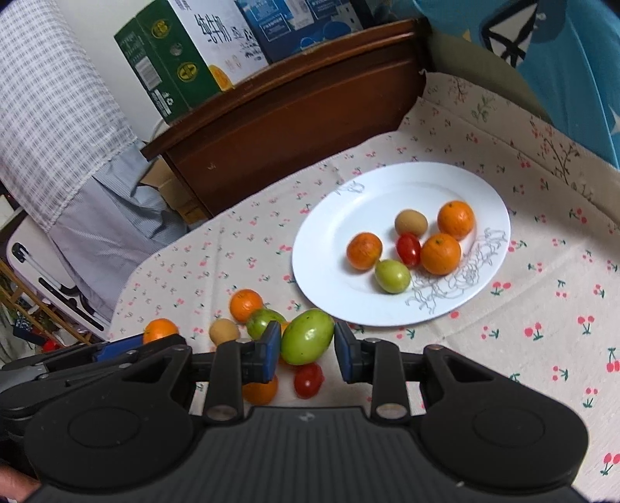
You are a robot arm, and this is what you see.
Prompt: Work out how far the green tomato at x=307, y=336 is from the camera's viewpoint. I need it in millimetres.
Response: 146

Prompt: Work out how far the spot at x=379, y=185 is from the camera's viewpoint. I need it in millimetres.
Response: 308

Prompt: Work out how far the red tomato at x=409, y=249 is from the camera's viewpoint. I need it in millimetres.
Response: 216

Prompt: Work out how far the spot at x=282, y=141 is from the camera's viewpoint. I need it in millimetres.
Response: 423

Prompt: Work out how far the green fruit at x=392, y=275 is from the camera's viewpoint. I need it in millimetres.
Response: 203

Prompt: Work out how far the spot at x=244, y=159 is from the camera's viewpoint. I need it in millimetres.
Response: 443

